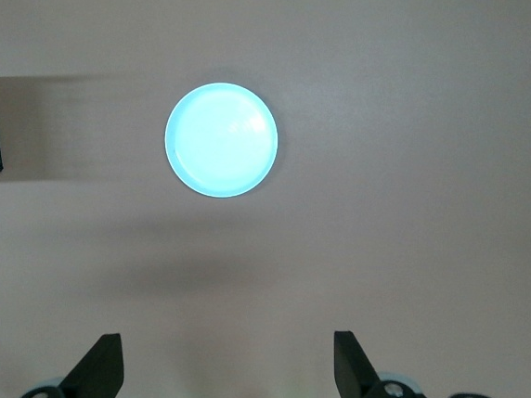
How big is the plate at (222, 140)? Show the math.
Physical size ≈ 18.8 cm
Edge pixels: (221, 83), (221, 198)
Apparent size = 198 - 83 = 115 px
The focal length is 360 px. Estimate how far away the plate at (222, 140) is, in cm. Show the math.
Distance from the camera = focal length * physical size / apparent size = 360 * 18.8 / 115 = 58.9 cm
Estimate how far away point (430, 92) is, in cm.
58.5
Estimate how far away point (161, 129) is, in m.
0.604
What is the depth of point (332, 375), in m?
0.668
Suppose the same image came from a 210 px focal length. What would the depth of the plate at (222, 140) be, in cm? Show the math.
Distance from the camera = focal length * physical size / apparent size = 210 * 18.8 / 115 = 34.3 cm
